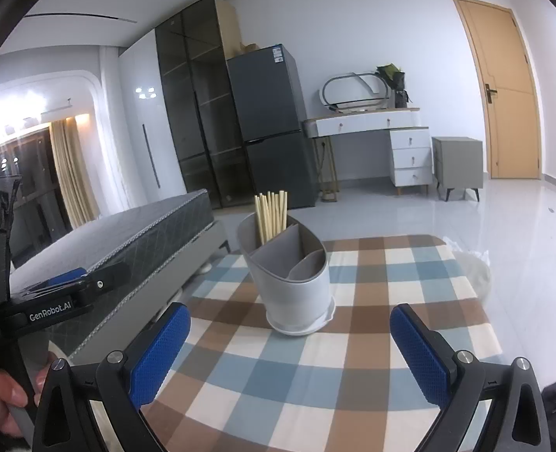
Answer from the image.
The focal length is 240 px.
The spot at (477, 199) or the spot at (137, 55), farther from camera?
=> spot at (137, 55)
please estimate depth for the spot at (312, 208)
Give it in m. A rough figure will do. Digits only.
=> 2.0
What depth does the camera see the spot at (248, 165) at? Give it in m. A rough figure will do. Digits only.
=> 2.1
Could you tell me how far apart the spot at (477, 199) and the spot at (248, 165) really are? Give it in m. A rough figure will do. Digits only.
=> 2.0
